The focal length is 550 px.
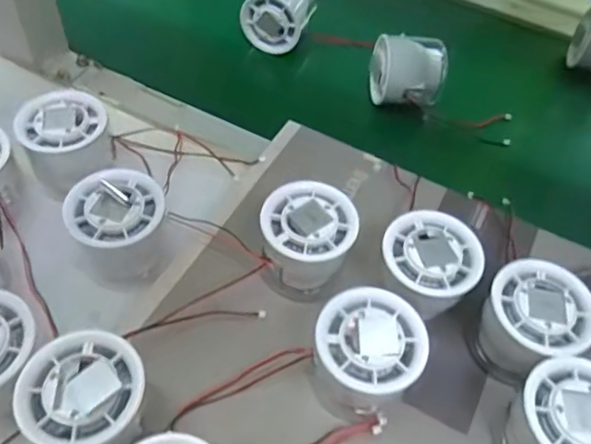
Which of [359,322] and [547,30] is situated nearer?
[359,322]

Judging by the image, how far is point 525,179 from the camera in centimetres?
46.9

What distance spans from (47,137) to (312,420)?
24.2 cm

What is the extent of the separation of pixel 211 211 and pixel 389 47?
20.6 centimetres

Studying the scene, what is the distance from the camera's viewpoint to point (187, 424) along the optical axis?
30.9cm

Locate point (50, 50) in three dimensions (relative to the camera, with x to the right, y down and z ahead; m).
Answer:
(-0.213, -0.150, 0.482)

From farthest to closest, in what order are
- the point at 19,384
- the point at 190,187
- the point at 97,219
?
1. the point at 190,187
2. the point at 97,219
3. the point at 19,384

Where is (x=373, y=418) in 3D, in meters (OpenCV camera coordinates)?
(0.044, 0.111, 0.311)

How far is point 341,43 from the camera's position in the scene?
551 millimetres

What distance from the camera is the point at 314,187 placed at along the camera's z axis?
1.134 feet

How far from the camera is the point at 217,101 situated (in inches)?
25.90

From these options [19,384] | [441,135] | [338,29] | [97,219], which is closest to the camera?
[19,384]

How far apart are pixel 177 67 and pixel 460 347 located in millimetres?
446

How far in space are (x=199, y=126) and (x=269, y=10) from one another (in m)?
0.13

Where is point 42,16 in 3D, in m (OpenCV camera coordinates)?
(-0.210, -0.170, 0.459)

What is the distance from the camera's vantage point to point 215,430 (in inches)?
12.22

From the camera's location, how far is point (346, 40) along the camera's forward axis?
1.813ft

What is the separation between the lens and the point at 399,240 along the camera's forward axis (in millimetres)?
327

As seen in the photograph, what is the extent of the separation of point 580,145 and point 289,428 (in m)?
0.36

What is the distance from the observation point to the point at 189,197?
402 mm

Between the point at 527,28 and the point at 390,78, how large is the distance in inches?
9.10

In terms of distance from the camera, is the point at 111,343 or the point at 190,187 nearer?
the point at 111,343
